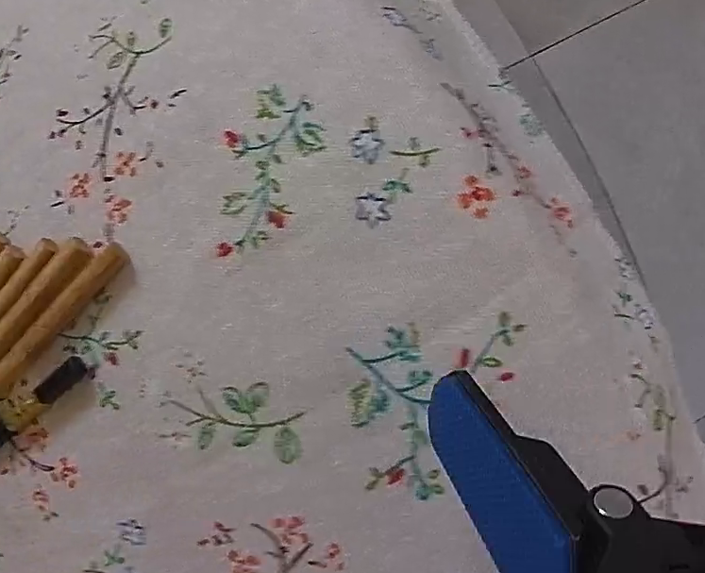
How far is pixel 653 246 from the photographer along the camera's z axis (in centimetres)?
38.9

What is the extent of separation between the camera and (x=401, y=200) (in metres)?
0.16

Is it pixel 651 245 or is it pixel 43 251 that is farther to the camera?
pixel 651 245

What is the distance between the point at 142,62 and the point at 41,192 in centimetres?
6.1

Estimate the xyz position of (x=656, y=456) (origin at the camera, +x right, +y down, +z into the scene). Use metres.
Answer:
(0.088, 0.048, 0.143)

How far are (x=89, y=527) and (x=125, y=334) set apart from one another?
0.07m

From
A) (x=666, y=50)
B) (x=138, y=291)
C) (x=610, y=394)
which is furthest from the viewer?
(x=666, y=50)

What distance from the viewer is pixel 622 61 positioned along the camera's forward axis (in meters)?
0.40

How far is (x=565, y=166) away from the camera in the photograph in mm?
193

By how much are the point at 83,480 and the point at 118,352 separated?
0.157 feet

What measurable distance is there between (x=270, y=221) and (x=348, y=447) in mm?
68

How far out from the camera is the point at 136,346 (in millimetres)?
174

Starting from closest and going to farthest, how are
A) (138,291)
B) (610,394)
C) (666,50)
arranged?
(610,394), (138,291), (666,50)

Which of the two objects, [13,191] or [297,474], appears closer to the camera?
[297,474]

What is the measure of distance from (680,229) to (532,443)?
364 mm

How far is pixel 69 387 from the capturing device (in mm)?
177

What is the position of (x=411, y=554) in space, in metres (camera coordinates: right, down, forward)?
(0.020, 0.074, 0.150)

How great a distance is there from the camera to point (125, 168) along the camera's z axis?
18.0 centimetres

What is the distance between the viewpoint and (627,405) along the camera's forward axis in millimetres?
145

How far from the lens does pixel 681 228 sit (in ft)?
1.26

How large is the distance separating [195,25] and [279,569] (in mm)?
178

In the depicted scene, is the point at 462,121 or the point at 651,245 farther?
the point at 651,245

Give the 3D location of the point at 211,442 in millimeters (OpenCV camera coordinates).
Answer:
(-40, 47, 166)
